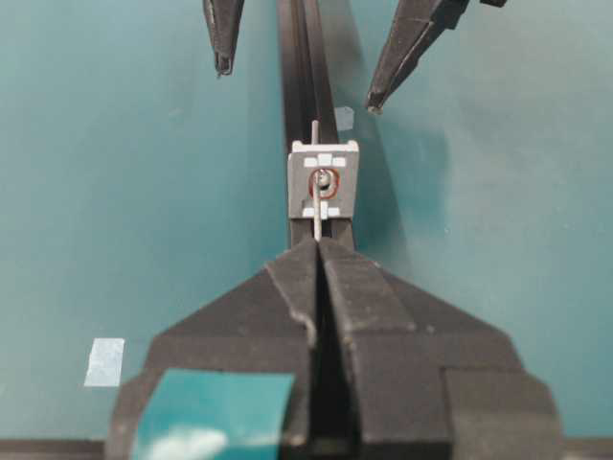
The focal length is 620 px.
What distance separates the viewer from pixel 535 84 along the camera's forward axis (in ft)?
1.025

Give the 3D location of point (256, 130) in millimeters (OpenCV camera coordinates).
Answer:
(-21, -48, 278)

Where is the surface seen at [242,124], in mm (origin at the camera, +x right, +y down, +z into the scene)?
(-27, -52, 281)

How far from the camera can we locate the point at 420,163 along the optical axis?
0.881 ft

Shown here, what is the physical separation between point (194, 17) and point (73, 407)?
231 millimetres

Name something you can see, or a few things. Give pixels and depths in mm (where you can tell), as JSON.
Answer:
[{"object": "small white-silver block", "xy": [325, 183], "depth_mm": 180}, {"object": "wire", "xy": [316, 214]}, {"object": "black rail", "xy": [305, 57], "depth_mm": 252}]

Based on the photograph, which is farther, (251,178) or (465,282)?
(251,178)

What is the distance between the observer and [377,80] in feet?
0.678

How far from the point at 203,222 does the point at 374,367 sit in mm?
170

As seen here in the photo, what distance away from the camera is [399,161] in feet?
0.882

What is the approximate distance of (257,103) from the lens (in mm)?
291

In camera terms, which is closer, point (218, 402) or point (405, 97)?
point (218, 402)

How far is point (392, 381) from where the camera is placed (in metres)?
0.075

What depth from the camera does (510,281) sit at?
22.6 cm

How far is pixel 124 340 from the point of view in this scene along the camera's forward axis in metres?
0.203

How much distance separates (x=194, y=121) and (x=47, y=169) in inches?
2.61

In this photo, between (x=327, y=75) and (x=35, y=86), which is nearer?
(x=327, y=75)

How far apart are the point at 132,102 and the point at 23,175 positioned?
6.2 cm
